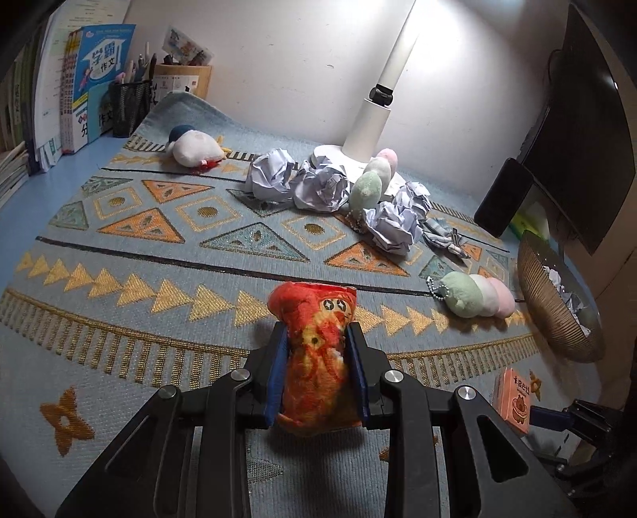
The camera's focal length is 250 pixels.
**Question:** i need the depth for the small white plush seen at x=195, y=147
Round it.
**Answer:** 21 cm.

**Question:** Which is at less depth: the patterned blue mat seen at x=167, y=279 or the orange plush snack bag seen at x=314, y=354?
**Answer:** The orange plush snack bag.

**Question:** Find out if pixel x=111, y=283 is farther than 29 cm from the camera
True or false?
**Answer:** False.

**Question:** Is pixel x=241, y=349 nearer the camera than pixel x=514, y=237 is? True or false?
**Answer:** True.

